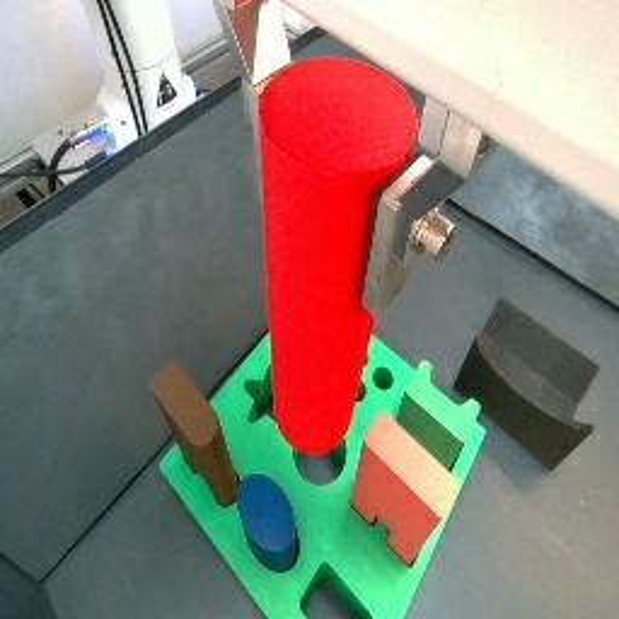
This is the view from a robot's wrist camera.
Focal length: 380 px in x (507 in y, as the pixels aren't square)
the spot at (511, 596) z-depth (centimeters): 35.1
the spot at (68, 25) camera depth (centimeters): 76.3
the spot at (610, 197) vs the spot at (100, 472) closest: spot at (610, 197)
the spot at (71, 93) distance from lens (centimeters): 80.4
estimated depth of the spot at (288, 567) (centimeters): 31.7
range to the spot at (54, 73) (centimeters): 76.8
